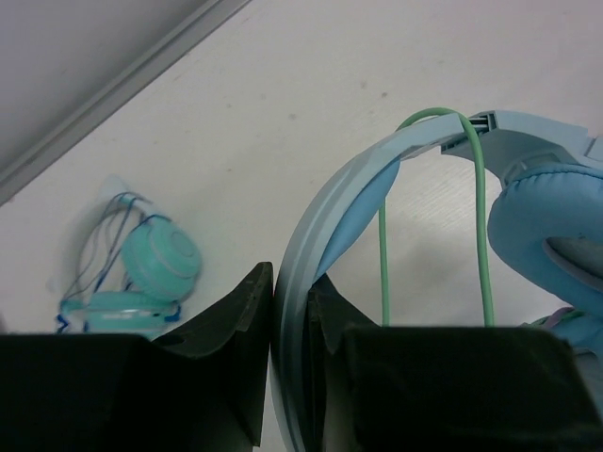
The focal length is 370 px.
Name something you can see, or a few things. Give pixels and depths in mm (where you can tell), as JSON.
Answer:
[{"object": "padded cup", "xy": [546, 221], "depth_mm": 155}, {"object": "blue headband", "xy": [363, 173], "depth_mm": 124}, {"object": "thin pale-green cable", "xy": [480, 236]}]

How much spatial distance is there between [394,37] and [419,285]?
283 mm

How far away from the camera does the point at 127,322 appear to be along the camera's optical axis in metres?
0.38

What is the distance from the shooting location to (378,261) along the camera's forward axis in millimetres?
400

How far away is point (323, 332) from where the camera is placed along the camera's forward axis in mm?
77

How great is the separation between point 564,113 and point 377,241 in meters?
0.23

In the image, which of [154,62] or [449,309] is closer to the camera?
[449,309]

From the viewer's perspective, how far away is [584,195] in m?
0.14

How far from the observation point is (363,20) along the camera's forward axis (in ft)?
1.41

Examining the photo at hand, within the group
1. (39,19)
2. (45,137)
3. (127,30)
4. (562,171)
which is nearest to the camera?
(562,171)

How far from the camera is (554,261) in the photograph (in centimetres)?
16.9

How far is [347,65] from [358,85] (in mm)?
28

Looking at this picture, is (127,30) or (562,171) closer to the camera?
(562,171)

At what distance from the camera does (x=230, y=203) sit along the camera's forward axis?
1.441 ft

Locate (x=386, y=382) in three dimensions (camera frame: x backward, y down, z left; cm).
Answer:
(-3.1, 1.3, -0.7)

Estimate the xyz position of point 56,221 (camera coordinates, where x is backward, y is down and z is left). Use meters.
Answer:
(-0.485, -0.012, 0.330)

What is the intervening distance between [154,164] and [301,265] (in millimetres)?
408

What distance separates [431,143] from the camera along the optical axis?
0.447ft
